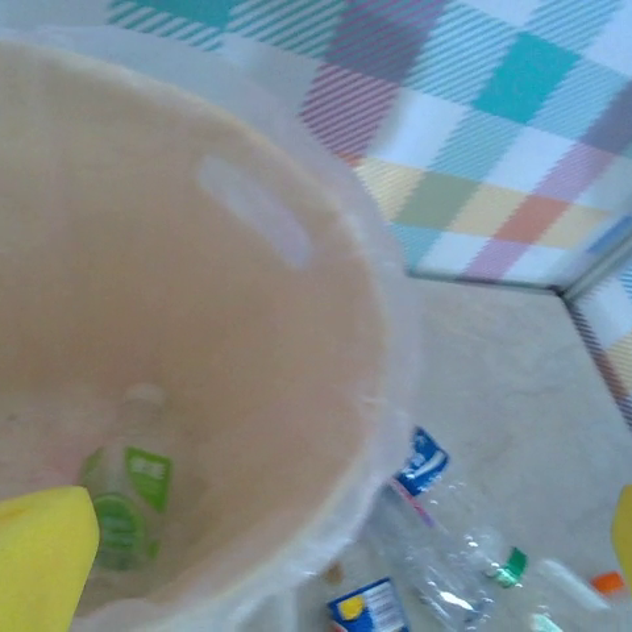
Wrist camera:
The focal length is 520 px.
To slip past the green-labelled bottle at <127, 494> without contact, should the gripper travel along the right or left part of the frame?
right
Suppose the green-labelled bottle at <127, 494> gets flicked horizontally so it leaves the picture as soon as possible. Does it go left or right?
left
